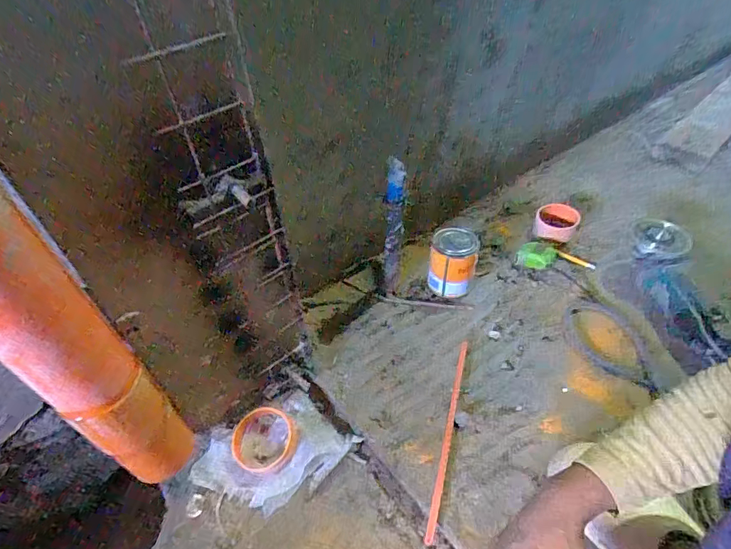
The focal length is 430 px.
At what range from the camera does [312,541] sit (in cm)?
56.7

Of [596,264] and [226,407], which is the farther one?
[596,264]

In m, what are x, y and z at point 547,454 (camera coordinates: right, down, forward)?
(0.250, 0.248, 0.588)

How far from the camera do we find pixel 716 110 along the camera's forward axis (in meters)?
1.311

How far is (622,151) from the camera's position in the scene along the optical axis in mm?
1103

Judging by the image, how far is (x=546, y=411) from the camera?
2.105 feet

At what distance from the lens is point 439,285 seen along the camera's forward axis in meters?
0.793

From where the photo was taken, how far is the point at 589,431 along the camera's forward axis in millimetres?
612

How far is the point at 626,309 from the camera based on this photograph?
74.7 centimetres

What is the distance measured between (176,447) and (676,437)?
1.974ft

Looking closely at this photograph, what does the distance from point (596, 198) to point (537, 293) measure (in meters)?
0.432

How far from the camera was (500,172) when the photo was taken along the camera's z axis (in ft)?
3.080

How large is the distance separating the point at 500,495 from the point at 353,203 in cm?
47.8

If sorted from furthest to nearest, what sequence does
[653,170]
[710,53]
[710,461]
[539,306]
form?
1. [710,53]
2. [653,170]
3. [539,306]
4. [710,461]

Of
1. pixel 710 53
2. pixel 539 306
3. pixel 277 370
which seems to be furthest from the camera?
pixel 710 53

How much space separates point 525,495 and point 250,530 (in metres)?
0.369

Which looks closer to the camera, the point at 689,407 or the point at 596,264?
the point at 689,407

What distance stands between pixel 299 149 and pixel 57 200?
0.315m

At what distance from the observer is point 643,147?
3.652 ft

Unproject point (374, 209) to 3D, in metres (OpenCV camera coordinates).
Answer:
(0.015, -0.110, 0.723)

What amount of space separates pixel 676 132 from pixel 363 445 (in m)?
1.177

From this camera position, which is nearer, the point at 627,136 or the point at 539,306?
the point at 539,306

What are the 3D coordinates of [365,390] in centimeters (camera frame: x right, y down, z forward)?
(-0.1, 18.6, 69.0)
